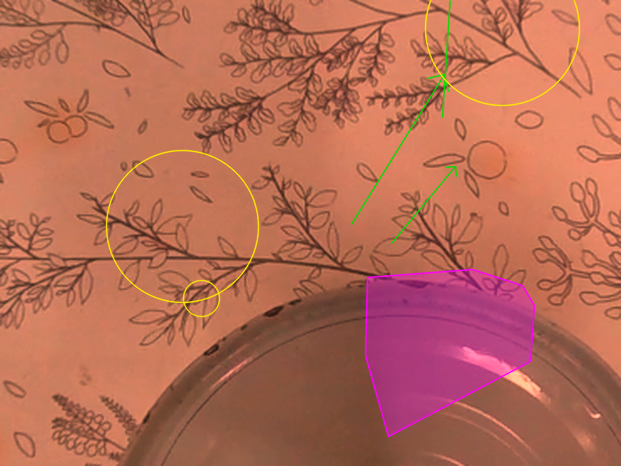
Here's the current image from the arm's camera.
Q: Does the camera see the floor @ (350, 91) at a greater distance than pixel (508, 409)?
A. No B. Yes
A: B.
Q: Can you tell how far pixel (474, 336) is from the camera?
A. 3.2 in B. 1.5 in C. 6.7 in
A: A.
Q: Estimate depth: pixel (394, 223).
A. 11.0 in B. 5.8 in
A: B.
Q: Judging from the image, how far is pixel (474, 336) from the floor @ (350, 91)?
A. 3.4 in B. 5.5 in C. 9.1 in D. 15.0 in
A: A.
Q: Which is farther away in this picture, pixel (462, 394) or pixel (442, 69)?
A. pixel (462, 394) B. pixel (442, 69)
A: B.
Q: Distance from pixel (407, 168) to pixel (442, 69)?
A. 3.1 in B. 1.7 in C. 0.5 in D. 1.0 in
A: D.
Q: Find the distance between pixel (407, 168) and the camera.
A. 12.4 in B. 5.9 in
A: B.
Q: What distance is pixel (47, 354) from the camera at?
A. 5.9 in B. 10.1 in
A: A.
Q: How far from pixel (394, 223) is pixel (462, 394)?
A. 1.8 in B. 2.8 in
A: B.
